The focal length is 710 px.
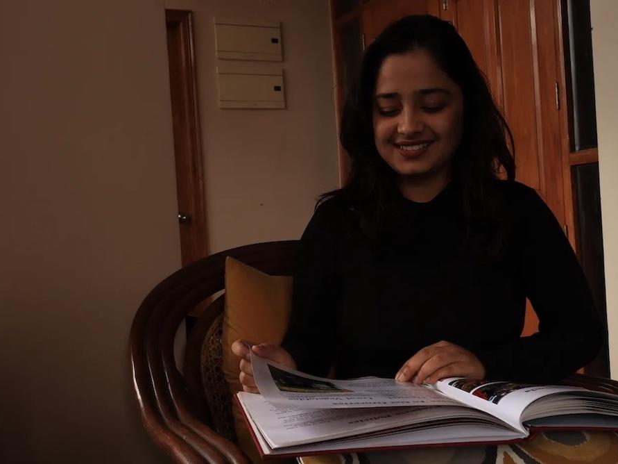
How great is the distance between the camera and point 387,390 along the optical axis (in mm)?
834

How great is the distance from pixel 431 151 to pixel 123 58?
1.91 feet

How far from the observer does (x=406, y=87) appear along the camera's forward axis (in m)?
1.16

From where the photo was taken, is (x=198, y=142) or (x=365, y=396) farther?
(x=198, y=142)

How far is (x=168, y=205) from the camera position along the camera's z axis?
133 centimetres

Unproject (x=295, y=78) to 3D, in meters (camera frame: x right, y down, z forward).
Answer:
(-0.08, -0.95, 4.39)

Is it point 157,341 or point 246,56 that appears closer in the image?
point 157,341

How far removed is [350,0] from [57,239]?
337 cm

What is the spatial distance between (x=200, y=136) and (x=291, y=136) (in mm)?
574

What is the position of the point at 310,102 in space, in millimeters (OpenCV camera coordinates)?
(8, -806, 4415)

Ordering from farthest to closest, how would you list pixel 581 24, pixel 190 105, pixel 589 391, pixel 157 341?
1. pixel 190 105
2. pixel 581 24
3. pixel 157 341
4. pixel 589 391

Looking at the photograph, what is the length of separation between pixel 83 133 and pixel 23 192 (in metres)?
0.15

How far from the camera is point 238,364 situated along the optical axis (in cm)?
118

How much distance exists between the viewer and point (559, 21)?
257 centimetres

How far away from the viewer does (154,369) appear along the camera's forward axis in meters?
1.07

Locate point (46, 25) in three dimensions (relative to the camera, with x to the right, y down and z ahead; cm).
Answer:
(-46, -36, 122)

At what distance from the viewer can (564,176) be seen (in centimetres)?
260

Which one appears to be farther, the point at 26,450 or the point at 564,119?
the point at 564,119

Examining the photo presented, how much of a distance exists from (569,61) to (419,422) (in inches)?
85.7

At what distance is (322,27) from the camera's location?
14.6ft

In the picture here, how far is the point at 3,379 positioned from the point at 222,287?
397 mm

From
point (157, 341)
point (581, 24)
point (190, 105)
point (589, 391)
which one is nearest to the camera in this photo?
point (589, 391)

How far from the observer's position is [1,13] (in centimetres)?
119
